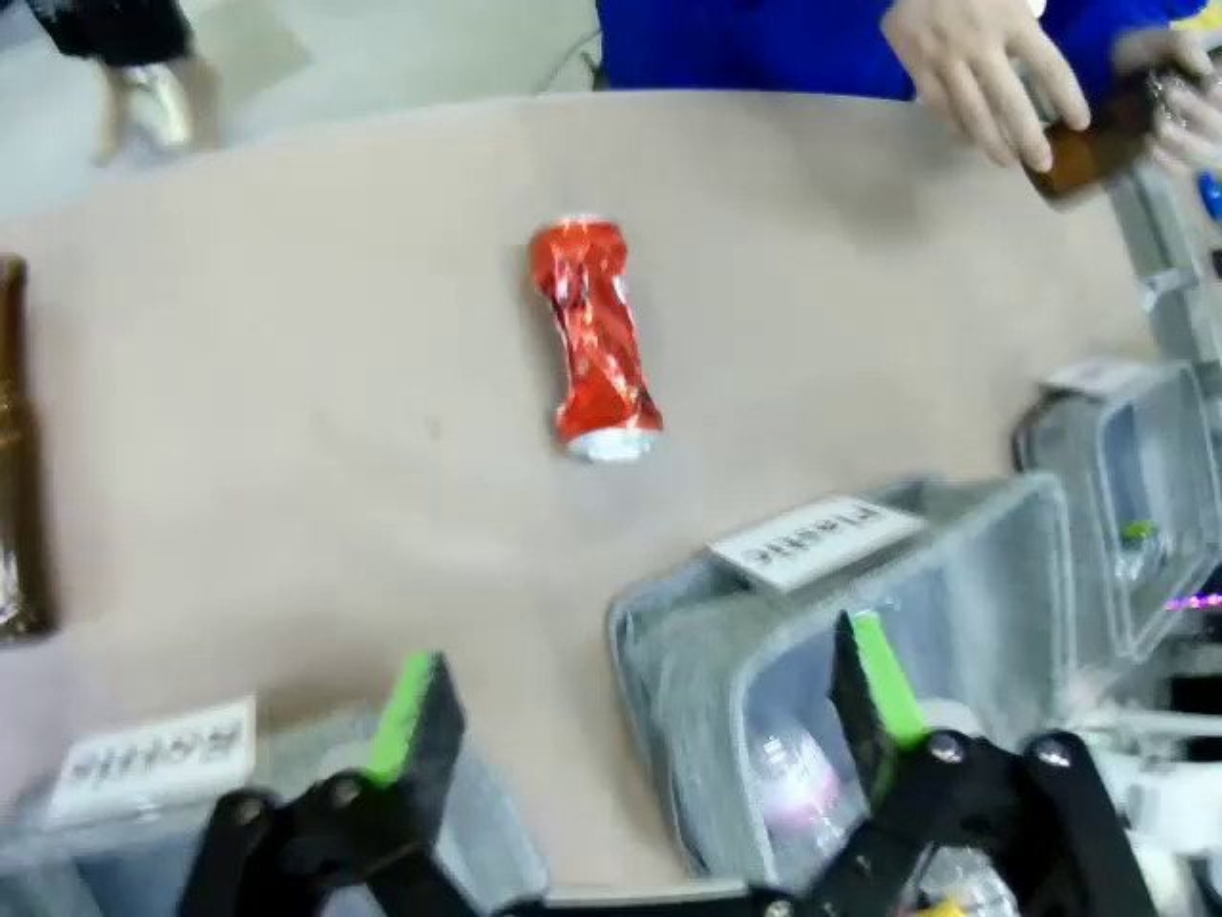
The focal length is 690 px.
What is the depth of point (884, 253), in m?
0.489
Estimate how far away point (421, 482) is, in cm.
35.4
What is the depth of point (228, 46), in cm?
120.5
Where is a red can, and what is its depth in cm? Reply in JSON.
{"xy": [596, 339], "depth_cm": 35.7}
